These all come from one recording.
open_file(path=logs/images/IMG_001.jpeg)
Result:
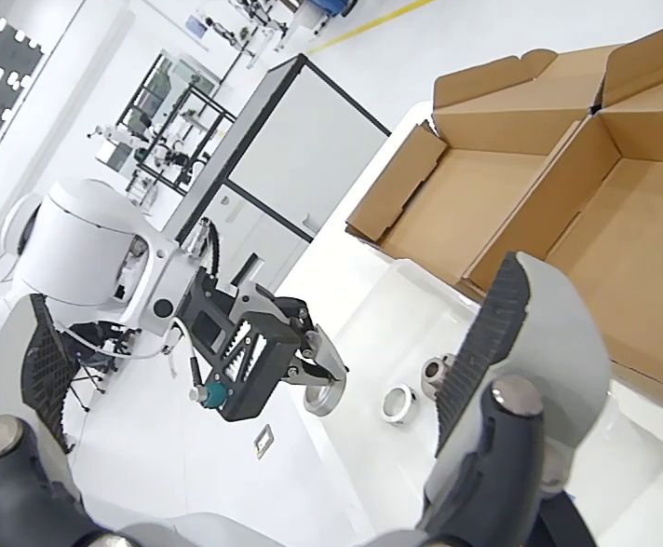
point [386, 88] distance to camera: 3.3 m
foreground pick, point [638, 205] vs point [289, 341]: Point [289, 341]
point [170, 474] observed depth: 2.7 m
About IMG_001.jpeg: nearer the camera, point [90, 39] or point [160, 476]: Point [160, 476]
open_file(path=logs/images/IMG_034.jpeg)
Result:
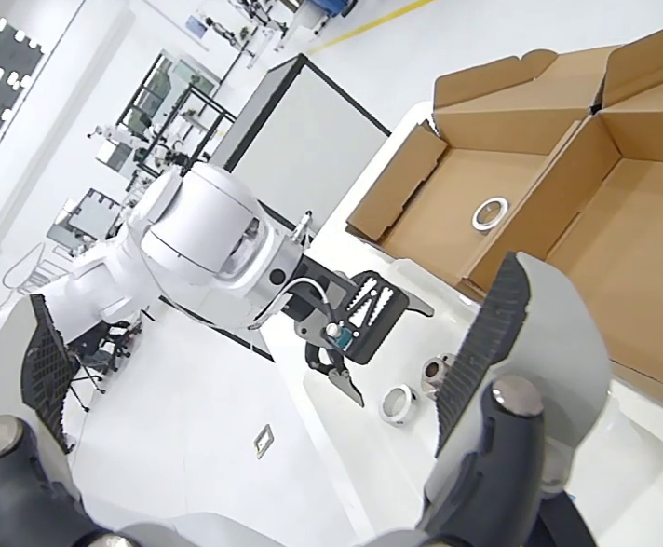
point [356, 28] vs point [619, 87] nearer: Point [619, 87]
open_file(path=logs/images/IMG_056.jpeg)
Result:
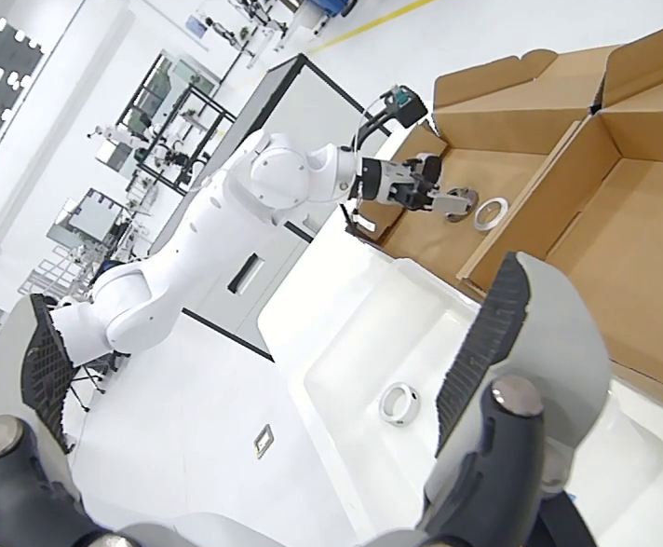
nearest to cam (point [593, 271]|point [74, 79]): Point [593, 271]
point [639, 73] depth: 0.5 m
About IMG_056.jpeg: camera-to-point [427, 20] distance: 3.4 m
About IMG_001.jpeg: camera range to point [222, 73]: 5.4 m
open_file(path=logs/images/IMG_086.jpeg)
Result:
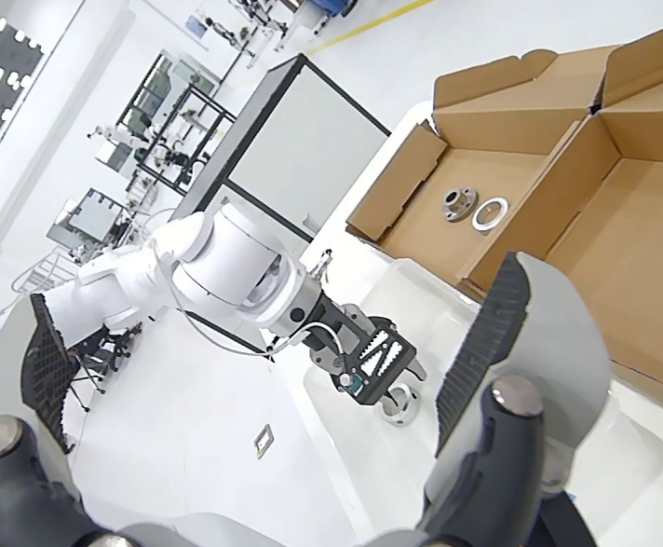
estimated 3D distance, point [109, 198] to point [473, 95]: 5.5 m
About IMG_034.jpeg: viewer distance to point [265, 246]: 0.4 m
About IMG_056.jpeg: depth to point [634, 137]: 0.5 m
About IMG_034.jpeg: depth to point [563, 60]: 0.8 m
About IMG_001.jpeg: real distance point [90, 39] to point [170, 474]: 5.0 m
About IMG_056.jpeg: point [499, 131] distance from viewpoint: 0.6 m
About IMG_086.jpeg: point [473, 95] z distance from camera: 0.8 m
